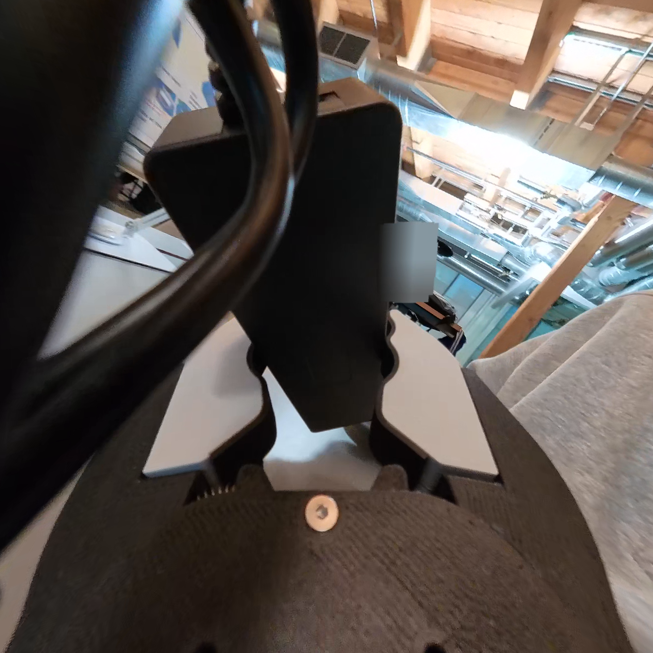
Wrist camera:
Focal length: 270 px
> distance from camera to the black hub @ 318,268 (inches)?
3.0 inches.
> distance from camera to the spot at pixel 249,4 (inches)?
160.0 inches.
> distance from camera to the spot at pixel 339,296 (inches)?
3.3 inches.
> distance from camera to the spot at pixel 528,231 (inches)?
144.5 inches.
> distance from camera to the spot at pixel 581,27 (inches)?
81.4 inches.
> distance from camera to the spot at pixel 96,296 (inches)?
11.2 inches.
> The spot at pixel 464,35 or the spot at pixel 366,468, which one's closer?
The spot at pixel 366,468.
